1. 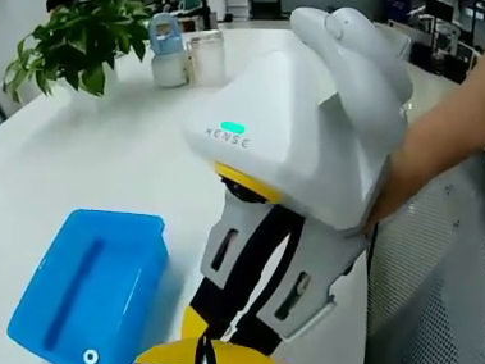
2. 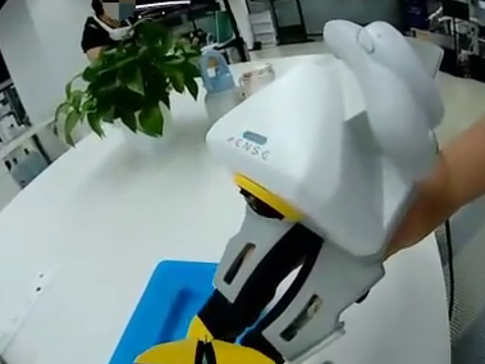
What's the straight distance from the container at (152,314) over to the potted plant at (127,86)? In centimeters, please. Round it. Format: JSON {"estimate_cm": 44}
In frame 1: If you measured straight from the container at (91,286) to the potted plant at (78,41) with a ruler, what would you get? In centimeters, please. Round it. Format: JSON {"estimate_cm": 46}
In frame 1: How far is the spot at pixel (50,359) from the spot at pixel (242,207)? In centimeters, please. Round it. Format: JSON {"estimate_cm": 20}
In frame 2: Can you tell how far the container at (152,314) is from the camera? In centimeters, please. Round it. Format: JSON {"estimate_cm": 25}
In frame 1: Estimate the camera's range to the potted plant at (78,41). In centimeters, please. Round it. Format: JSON {"estimate_cm": 41}
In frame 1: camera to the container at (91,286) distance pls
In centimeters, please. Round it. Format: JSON {"estimate_cm": 25}
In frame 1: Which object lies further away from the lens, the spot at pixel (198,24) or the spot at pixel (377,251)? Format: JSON {"estimate": "spot at pixel (198,24)"}
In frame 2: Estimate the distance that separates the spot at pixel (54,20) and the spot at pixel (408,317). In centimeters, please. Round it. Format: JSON {"estimate_cm": 332}
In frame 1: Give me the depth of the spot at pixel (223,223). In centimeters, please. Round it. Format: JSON {"estimate_cm": 15}
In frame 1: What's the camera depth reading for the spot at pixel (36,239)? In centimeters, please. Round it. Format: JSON {"estimate_cm": 30}
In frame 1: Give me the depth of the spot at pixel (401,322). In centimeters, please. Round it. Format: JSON {"estimate_cm": 20}
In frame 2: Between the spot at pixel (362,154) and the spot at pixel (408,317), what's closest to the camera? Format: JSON {"estimate": "spot at pixel (362,154)"}
